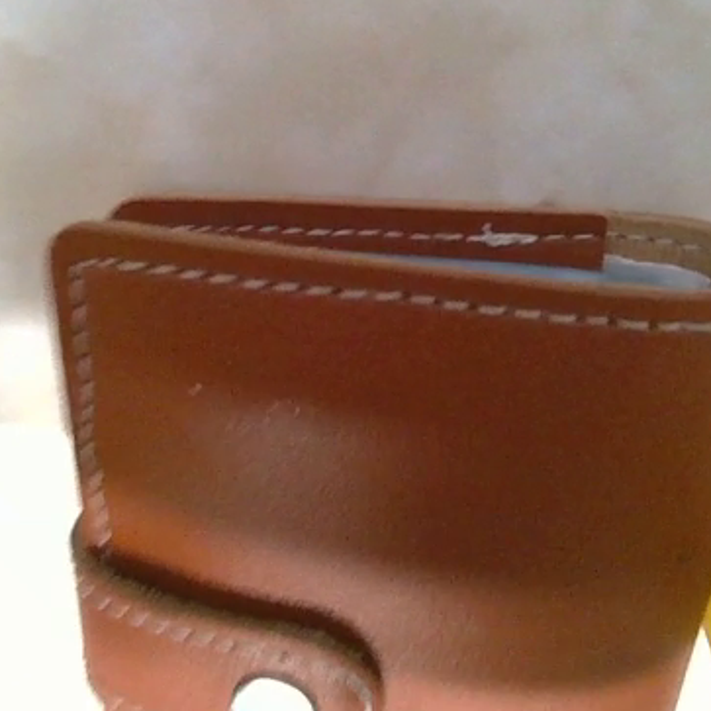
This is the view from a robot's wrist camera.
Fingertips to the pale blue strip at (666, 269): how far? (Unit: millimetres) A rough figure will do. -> 51
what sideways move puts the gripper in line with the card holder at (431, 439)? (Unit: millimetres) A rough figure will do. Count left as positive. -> -9
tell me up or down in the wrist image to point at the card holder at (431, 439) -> up
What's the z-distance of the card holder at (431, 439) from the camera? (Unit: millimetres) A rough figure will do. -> 74
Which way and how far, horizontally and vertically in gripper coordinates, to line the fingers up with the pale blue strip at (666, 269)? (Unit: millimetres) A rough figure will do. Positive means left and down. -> [-35, -37]
